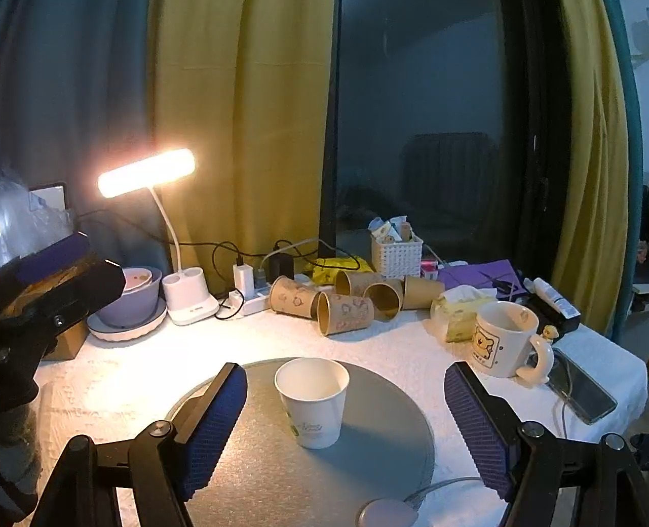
Does the photo show a phone? Reply YES or NO. -> YES
camera to the point at (155, 432) distance pls
(in inches) Round it. -> About 3 inches
is the point at (197, 406) more distant from the lens than the point at (463, 126)
Reply YES or NO. -> NO
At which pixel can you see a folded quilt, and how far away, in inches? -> This photo doesn't show any folded quilt.
Find a white basket. Give the pixel, then the depth in inches. -> (395, 253), 26 inches
farther from camera: the point at (160, 343) or the white bear mug? -> The point at (160, 343)
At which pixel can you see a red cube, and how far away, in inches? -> I can't answer that: there isn't a red cube in the photo.
Find a lit desk lamp. Give the pixel, then the depth in inches. -> (147, 172), 16 inches
